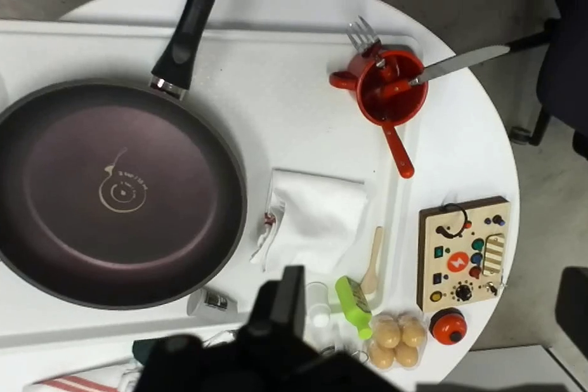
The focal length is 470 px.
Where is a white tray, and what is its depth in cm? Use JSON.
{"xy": [278, 95], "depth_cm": 61.1}
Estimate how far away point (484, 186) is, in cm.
75.9
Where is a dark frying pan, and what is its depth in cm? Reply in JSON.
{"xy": [110, 218], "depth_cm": 63.1}
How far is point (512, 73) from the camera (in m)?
1.516
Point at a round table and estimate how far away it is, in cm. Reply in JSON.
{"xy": [462, 146], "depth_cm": 71.5}
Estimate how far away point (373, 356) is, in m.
0.828
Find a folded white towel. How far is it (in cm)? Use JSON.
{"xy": [323, 216], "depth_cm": 68.1}
